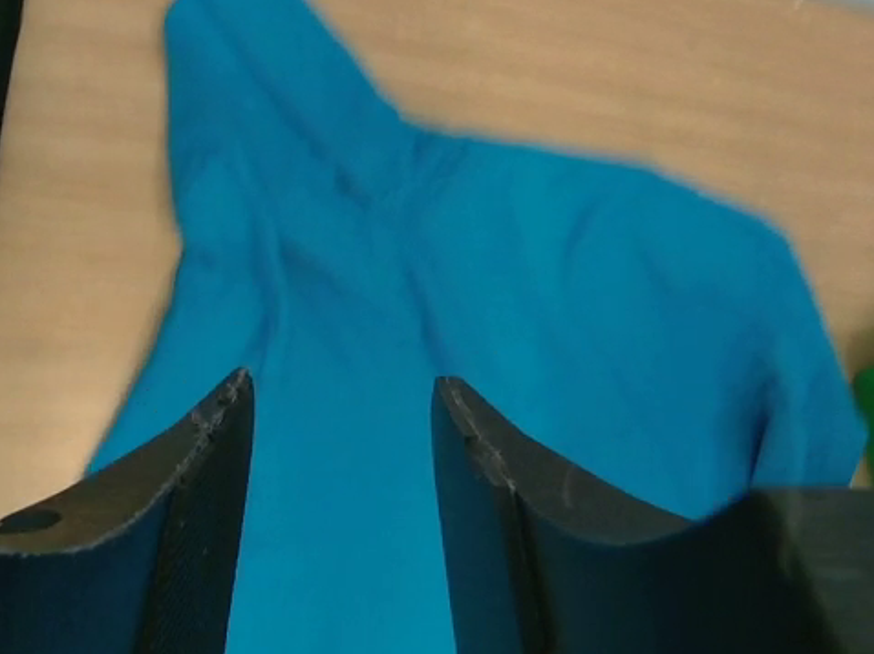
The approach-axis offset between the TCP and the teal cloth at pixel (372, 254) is 19 cm.
